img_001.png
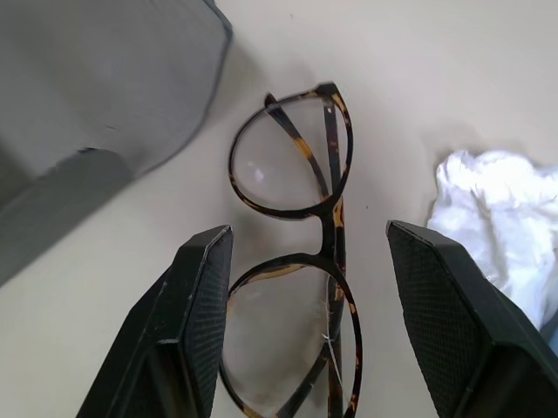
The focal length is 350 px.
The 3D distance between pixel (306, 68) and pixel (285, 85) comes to 1.6 cm.
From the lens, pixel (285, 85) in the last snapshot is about 15.6 cm away.
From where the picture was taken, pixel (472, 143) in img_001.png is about 17.6 cm away.
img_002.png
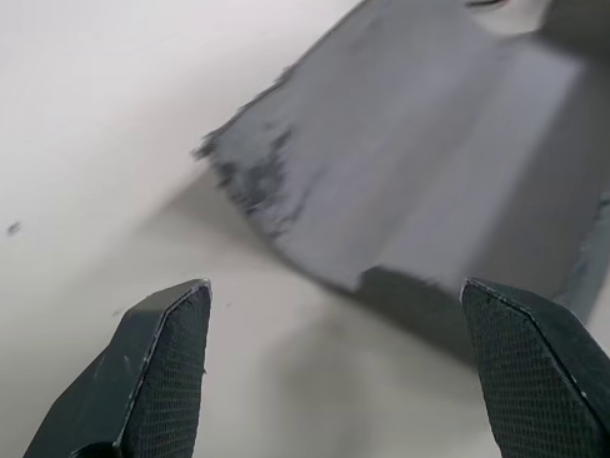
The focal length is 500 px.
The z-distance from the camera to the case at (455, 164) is 17.4 cm.
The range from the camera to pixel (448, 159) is 17.5 cm.
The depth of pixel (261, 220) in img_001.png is 13.7 cm.
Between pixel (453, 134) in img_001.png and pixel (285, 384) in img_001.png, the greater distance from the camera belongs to pixel (453, 134) in img_001.png.
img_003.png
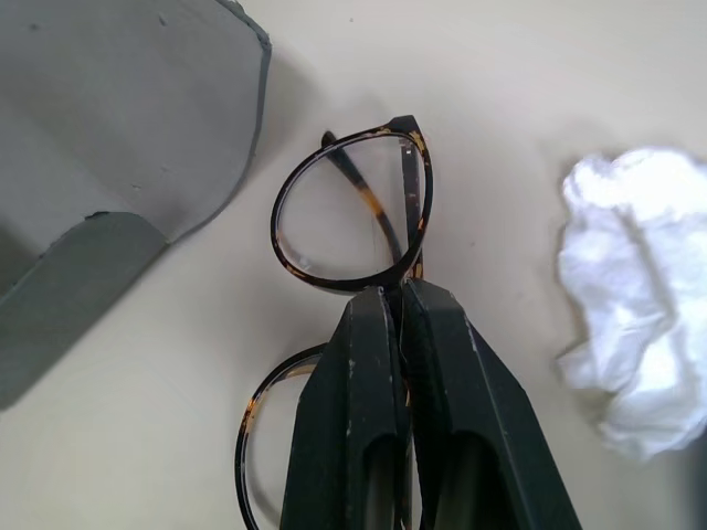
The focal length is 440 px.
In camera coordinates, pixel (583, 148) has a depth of 16.2 cm.
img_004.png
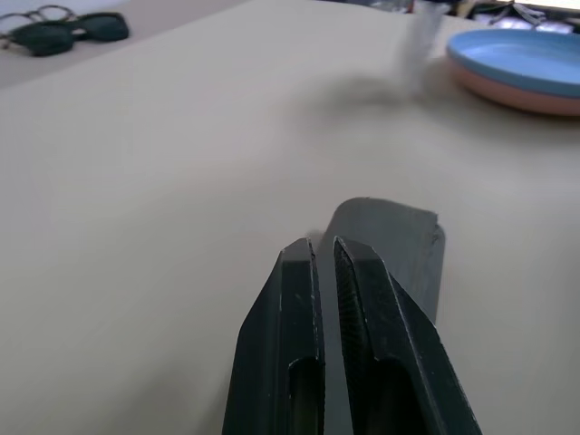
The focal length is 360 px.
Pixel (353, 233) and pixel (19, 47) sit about 54.3 cm from each other.
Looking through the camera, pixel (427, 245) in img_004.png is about 16.8 cm away.
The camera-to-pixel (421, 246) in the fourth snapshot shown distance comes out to 16.7 cm.
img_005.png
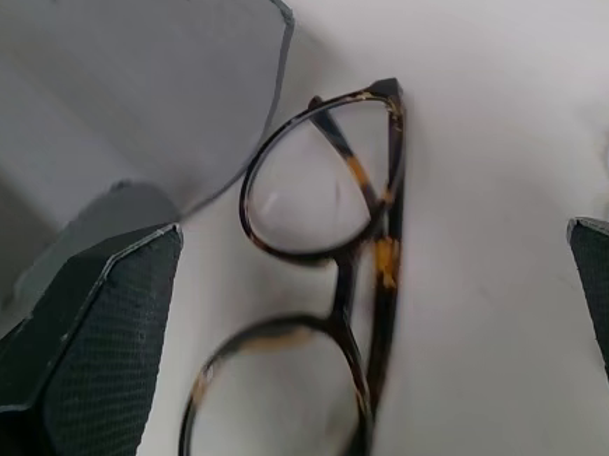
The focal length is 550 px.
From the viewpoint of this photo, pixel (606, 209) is 15.6 cm away.
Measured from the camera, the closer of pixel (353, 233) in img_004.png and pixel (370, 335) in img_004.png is pixel (370, 335) in img_004.png.
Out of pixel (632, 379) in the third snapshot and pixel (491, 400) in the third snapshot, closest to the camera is pixel (491, 400) in the third snapshot.
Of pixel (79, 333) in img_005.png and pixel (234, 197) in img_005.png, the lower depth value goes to pixel (79, 333) in img_005.png.
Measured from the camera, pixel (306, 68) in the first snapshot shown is 16.2 cm away.
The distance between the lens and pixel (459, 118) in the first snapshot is 17.9 cm.
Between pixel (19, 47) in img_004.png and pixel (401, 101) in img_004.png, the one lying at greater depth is pixel (19, 47) in img_004.png.
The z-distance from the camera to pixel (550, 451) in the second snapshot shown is 6.9 cm.
